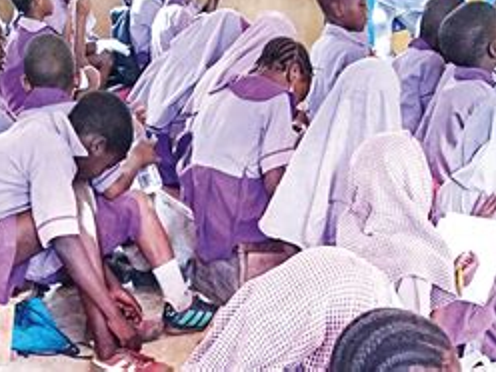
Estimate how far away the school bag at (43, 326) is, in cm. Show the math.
Opposite edges: (11, 348), (78, 348)
True size ≈ 19.3 cm
Size in the image = 78 − 11 = 67 px
Focal length ≈ 970 px
Depth = focal length × true size ÷ size in the image = 970 × 19.3 ÷ 67 = 279.4 cm
